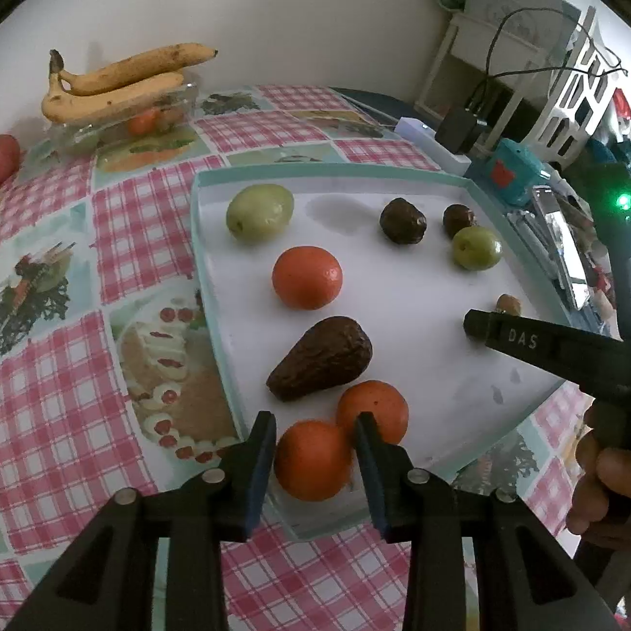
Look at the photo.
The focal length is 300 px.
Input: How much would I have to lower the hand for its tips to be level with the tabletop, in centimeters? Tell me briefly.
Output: I'd estimate 2.5 cm.
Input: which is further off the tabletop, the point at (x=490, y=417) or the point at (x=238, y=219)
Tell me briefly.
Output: It's the point at (x=238, y=219).
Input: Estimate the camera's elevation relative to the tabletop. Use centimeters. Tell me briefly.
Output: The camera is at 15.5 cm.
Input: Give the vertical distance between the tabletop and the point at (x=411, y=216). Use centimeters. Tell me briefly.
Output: Its height is 3.1 cm.
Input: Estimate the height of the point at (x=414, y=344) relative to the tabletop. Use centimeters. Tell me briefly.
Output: It's 0.0 cm up.
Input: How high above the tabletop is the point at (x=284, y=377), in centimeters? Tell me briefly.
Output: It's 1.9 cm up.
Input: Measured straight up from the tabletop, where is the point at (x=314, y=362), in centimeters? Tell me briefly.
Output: Its height is 2.6 cm.
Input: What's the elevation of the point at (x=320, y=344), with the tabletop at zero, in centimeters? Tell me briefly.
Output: It's 2.9 cm up.
